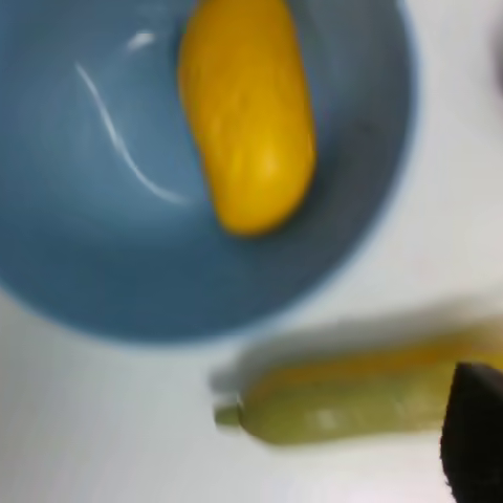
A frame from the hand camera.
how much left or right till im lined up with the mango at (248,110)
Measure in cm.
2.2 centimeters right
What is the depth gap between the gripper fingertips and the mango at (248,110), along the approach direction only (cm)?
17.7 centimeters
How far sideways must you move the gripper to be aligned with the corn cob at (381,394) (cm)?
8.7 centimeters right
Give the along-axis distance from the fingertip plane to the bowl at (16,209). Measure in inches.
7.6 inches
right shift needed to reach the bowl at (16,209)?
No
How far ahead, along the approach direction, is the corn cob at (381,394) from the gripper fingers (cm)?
15.6 centimeters
